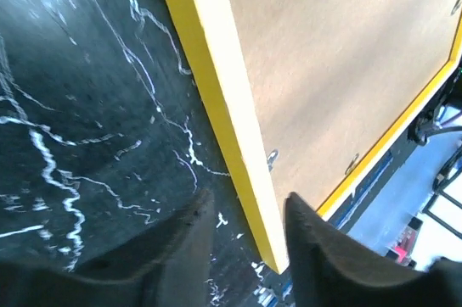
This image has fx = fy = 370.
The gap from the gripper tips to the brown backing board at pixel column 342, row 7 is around 5.3 in.
